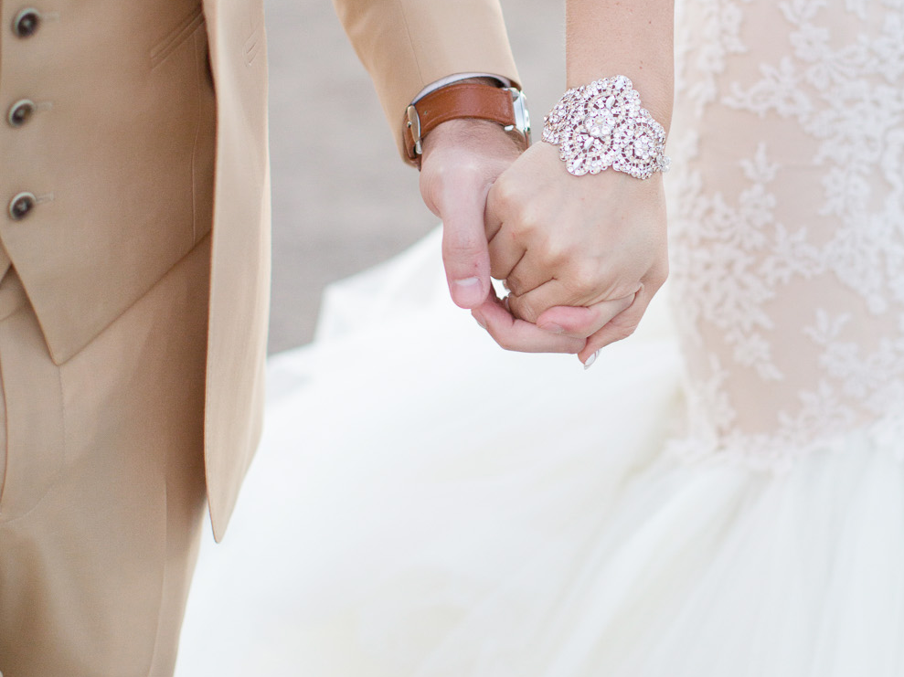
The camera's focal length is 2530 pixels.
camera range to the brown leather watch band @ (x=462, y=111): 1.24 meters.
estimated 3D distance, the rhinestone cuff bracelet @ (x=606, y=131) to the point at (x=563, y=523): 0.39 meters.
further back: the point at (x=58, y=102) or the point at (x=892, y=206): The point at (x=892, y=206).
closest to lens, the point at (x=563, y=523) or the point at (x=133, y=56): The point at (x=133, y=56).
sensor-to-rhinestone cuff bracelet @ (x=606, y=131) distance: 1.21 meters.
